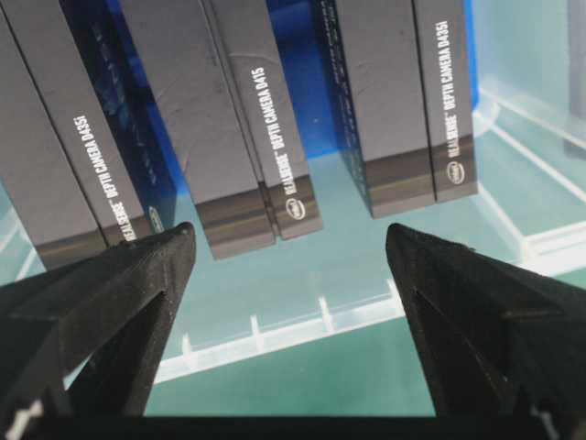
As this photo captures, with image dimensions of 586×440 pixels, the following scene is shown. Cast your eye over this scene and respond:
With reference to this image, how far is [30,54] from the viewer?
0.759 feet

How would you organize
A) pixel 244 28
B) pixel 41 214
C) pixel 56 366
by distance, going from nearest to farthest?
1. pixel 56 366
2. pixel 244 28
3. pixel 41 214

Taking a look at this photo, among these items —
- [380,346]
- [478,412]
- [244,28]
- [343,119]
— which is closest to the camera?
[478,412]

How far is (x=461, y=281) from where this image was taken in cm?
11.1

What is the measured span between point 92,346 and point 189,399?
377 millimetres

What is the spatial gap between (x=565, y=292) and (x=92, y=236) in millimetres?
216

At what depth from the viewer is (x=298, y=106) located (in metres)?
0.35

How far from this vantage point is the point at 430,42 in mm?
241

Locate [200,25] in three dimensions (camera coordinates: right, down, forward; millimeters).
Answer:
(-33, -75, 229)

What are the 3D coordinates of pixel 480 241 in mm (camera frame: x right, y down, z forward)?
(92, 12, 272)

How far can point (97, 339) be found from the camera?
0.11 metres

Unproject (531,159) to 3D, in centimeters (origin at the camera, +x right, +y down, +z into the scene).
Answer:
(12.8, -2.9, 30.1)

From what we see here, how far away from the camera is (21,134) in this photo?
0.24 meters

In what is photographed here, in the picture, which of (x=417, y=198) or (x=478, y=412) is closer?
(x=478, y=412)

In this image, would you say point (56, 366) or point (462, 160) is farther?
point (462, 160)

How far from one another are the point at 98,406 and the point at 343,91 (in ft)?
0.61

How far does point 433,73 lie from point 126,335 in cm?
17.3

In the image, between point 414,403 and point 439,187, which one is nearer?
point 439,187

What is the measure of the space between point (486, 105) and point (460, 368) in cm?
24.9

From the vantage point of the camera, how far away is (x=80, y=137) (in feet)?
0.81

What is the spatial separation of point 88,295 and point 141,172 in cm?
18.3

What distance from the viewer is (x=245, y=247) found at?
278 millimetres

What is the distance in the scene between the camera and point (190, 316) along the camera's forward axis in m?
0.27
